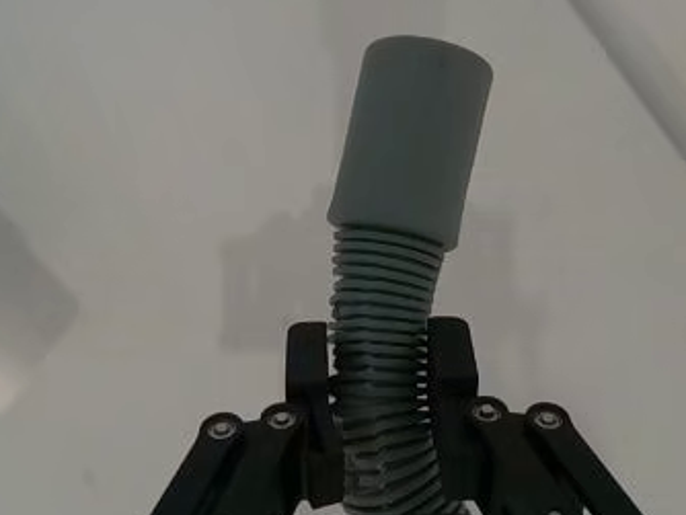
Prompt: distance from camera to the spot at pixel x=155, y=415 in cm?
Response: about 23.9 cm

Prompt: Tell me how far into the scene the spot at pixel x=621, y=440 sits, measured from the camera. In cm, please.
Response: about 25.2 cm

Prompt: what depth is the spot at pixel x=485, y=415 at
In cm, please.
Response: about 15.4 cm

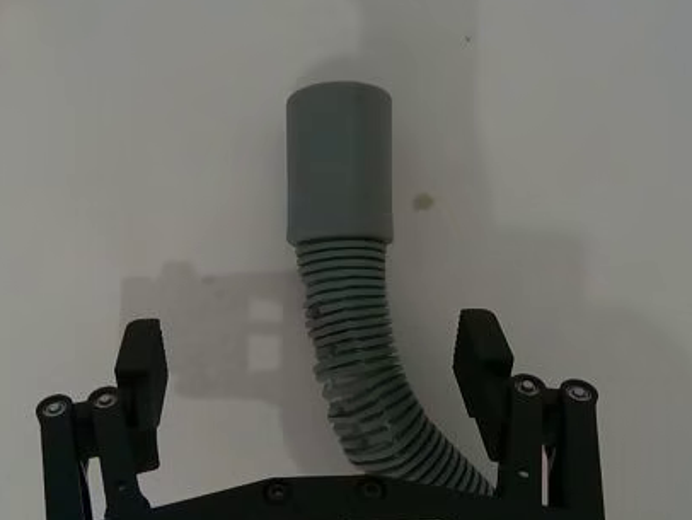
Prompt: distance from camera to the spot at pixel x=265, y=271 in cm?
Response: about 19.0 cm

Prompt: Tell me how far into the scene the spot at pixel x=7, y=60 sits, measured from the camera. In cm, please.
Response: about 19.4 cm

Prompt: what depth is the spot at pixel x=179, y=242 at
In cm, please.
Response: about 18.8 cm

